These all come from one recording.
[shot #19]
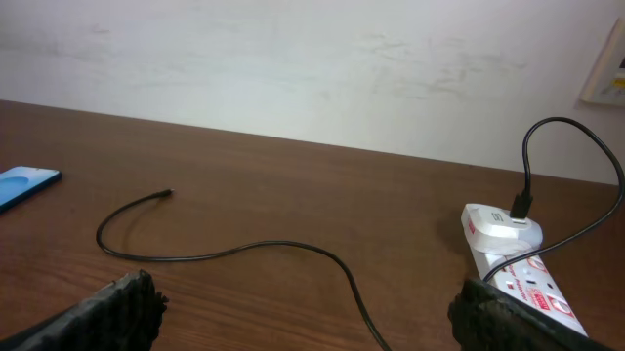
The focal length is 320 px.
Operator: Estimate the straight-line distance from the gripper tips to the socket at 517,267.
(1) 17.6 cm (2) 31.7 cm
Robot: 2
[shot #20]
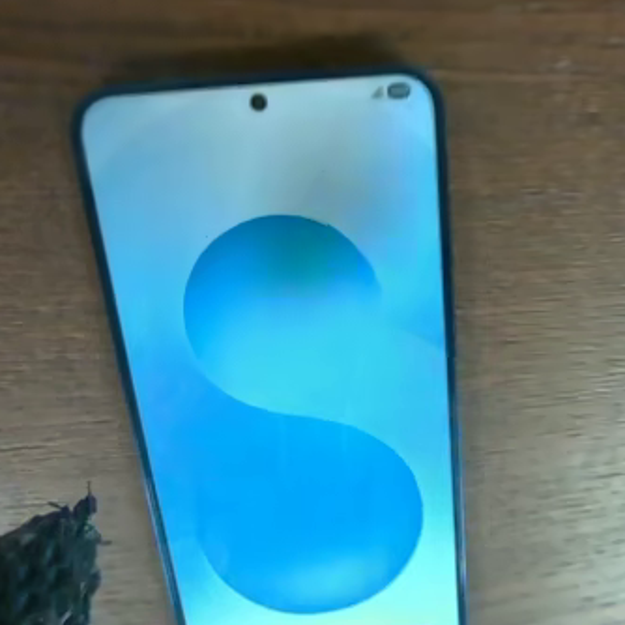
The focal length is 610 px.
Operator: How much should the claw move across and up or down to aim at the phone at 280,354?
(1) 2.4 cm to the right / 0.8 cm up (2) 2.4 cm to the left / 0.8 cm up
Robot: 2
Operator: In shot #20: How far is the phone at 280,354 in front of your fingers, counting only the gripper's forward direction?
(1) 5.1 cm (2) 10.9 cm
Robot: 1
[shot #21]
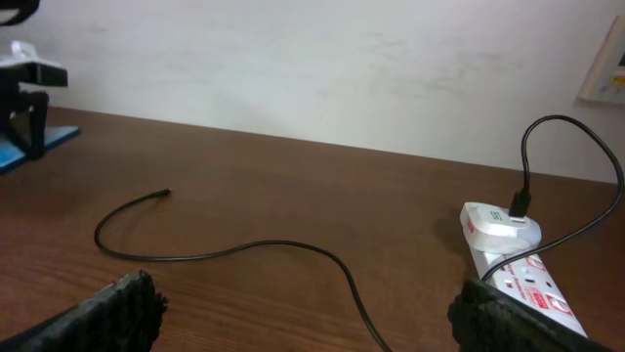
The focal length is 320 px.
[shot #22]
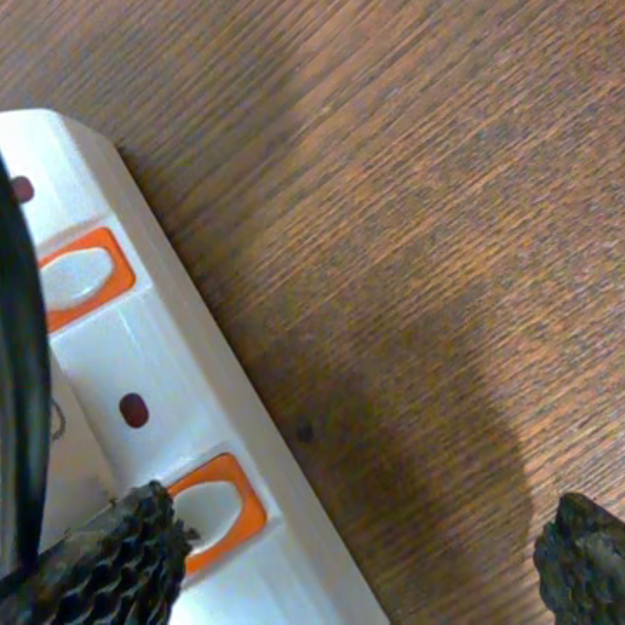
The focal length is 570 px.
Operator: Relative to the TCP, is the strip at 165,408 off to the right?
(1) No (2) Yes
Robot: 1
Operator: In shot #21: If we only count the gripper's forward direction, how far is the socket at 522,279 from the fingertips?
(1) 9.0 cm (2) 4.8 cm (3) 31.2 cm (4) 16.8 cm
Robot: 4
